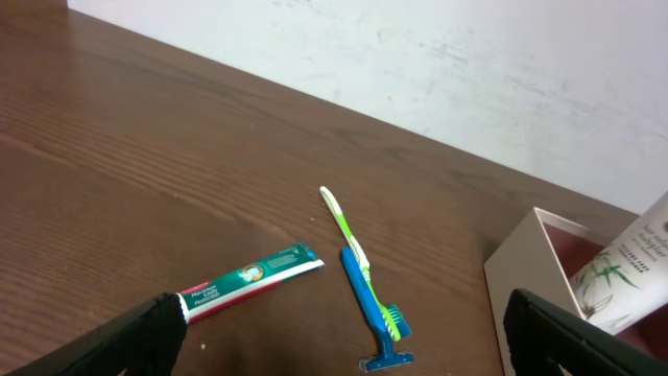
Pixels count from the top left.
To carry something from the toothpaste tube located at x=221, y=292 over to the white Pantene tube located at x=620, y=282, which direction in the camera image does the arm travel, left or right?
right

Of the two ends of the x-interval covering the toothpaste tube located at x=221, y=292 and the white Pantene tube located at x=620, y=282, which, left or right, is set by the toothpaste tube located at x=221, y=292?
left

